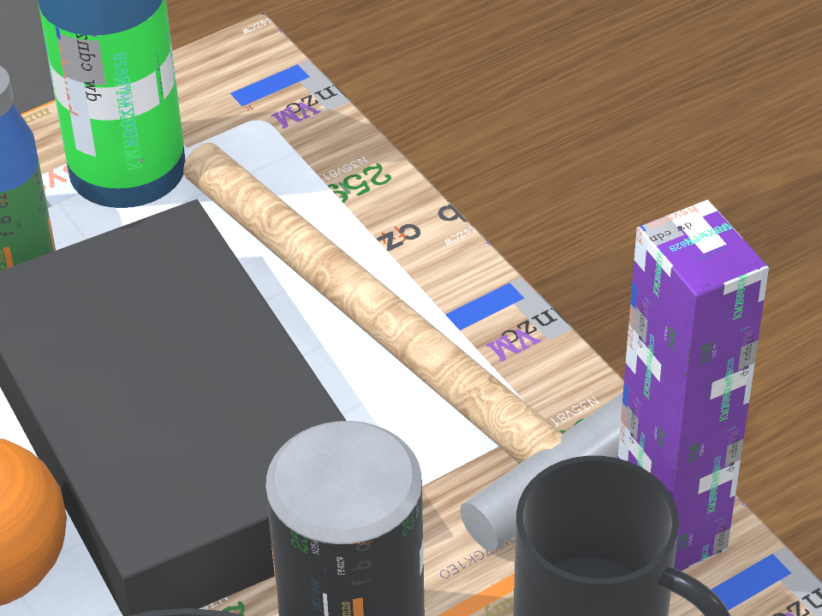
**Question:** Of the hammer located at (410, 345) and the box located at (692, 367), which has the smaller depth? Use a full sentence.
**Answer:** Of the hammer located at (410, 345) and the box located at (692, 367), nearest the camera position is the box.

**Question:** How far from the camera would you say point (116, 273) is? Use a full sentence.
**Answer:** The depth of point (116, 273) is 111cm.

**Question:** How far does the camera sit from point (191, 441)? Use a full sentence.
**Answer:** Relative to the camera, point (191, 441) sits at a depth of 104cm.

**Question:** Measure the straight-line distance from the hammer located at (410, 345) to the box located at (692, 367). Use a full sentence.
**Answer:** The estimated distance from the box located at (692, 367) to the hammer located at (410, 345) is 22cm.

**Question:** Estimate how far point (190, 553) lies from point (116, 273) in the physical scene. Tell me briefly.
**Answer:** Straight-line distance, point (116, 273) to point (190, 553): 18cm.

**Question:** Depth order question: does point (605, 239) come after point (739, 546) going away from the camera? (Y/N)
**Answer:** Y

**Question:** What's the distance to point (269, 458) from the camera position? Use a full sentence.
**Answer:** Point (269, 458) has a depth from the camera of 103cm.

**Question:** Determine the distance from point (739, 546) to point (605, 239). Use a full sentence.
**Answer:** The vector from point (739, 546) to point (605, 239) has a length of 107cm.

